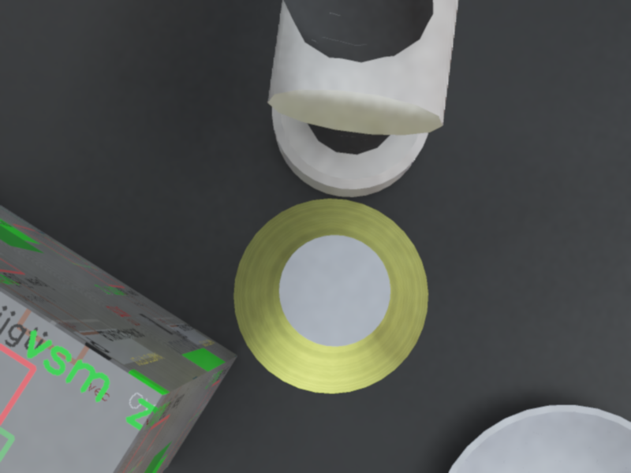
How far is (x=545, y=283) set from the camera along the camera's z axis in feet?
1.426

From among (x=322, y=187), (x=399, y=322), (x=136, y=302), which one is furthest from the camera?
(x=322, y=187)

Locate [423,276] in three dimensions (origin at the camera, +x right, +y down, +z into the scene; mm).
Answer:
(36, 13, 297)

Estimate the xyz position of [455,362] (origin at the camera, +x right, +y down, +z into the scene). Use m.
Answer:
(0.068, 0.061, 0.431)

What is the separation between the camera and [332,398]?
43.0 centimetres

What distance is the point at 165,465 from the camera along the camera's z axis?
0.401 meters

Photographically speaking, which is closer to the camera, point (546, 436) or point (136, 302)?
point (136, 302)

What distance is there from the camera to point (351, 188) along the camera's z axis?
407mm

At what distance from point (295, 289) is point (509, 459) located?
0.738ft

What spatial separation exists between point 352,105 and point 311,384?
91 millimetres

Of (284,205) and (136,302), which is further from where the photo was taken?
(284,205)

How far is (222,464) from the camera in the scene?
1.401 ft

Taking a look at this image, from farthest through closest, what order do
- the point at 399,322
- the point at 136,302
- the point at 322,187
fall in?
the point at 322,187, the point at 136,302, the point at 399,322

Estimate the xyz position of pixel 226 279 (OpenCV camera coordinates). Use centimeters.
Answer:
(-4.3, 2.1, 43.5)

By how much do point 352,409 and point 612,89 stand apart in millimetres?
204

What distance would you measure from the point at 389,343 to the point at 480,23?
0.740 ft

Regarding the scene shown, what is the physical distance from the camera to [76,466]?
22.3 cm

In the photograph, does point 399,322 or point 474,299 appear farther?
point 474,299

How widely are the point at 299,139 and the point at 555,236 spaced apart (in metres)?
0.136

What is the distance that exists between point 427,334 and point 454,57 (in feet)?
0.454

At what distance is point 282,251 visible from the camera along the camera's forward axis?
275mm

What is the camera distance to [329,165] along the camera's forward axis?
0.404 metres

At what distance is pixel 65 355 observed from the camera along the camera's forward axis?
0.740 ft
